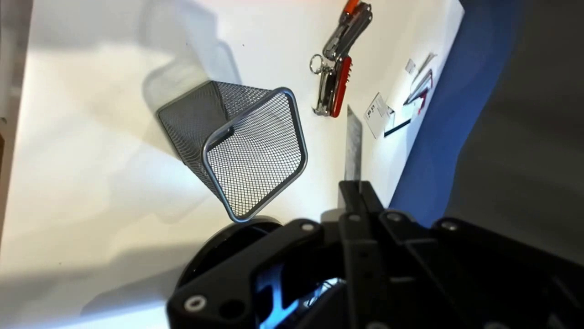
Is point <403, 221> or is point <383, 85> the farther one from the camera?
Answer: point <383, 85>
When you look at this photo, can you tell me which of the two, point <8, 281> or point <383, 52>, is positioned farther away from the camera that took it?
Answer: point <383, 52>
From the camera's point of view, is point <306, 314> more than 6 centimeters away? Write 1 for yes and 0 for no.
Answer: 1
